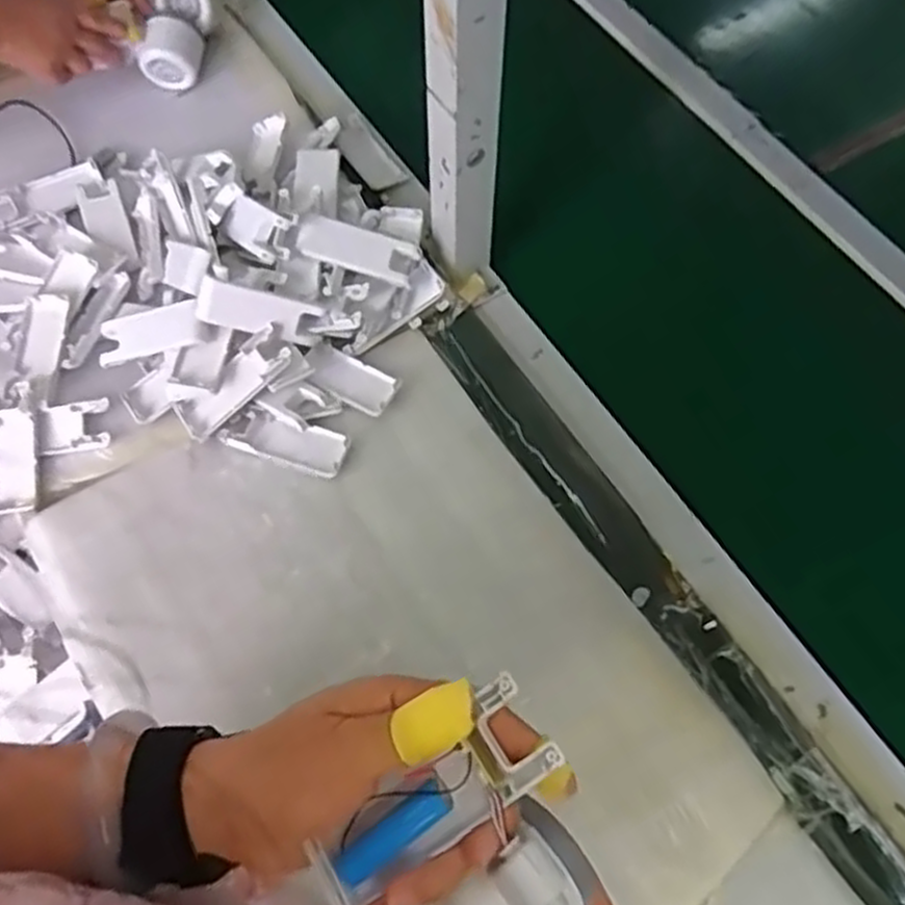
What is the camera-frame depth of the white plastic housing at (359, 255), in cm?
67.5
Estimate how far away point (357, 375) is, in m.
0.661
